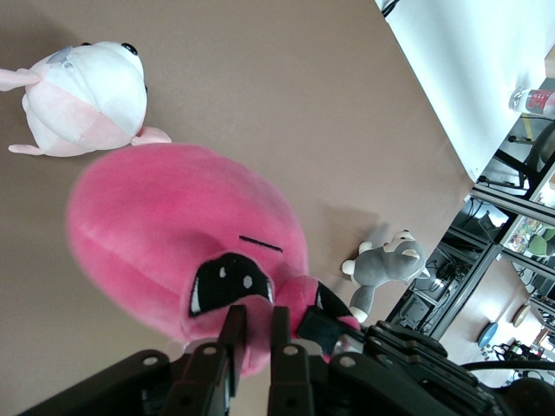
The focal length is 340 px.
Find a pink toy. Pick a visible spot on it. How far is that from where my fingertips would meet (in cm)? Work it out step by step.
Where the fingertips would meet: pixel (259, 338), depth ≈ 16.4 cm
Pink toy: pixel (184, 236), depth ≈ 19.1 cm
Forward = object depth - fingertip depth = 19.1 - 16.4 = 2.7 cm
Right of the fingertips ≈ -4.4 cm
Down from the fingertips ≈ -4.8 cm
Total distance = √(forward² + right² + down²) = √(2.7² + (-4.4)² + (-4.8)²) = 7.0 cm
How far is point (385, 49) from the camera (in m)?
0.701
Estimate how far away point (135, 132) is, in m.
0.338
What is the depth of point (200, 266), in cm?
18.1
